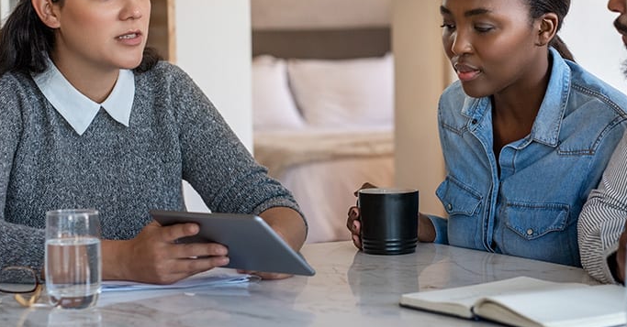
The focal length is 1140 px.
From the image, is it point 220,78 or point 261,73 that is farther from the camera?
point 261,73

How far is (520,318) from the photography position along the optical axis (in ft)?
3.86

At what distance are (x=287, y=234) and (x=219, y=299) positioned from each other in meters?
0.33

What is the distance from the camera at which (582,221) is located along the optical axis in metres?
1.54

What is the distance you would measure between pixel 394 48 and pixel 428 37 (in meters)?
0.23

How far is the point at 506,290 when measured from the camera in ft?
4.34

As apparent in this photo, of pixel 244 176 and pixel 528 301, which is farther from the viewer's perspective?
pixel 244 176

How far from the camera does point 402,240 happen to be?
66.9 inches

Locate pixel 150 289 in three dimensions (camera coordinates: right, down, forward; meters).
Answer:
(-0.21, 0.16, 1.49)

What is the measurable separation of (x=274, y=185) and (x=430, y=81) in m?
2.04

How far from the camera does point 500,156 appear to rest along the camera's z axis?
185 cm

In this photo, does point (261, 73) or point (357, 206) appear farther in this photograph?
point (261, 73)

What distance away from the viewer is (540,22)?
190 centimetres

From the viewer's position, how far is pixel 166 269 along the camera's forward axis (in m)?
1.47

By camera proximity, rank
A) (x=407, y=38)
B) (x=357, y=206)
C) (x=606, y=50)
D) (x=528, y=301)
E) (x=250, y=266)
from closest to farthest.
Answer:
(x=528, y=301)
(x=250, y=266)
(x=357, y=206)
(x=606, y=50)
(x=407, y=38)

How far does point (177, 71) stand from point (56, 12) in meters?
0.24

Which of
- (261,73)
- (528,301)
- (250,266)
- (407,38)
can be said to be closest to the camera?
(528,301)

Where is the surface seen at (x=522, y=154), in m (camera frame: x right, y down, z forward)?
(0.34, -0.01, 1.83)

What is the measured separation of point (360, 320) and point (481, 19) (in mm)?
752

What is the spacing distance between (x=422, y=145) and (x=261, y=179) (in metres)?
2.10

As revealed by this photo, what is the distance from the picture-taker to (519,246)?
179cm

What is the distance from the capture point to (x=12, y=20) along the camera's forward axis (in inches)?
74.4

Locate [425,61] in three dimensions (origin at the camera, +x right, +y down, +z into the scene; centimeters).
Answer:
(38, -35, 386)
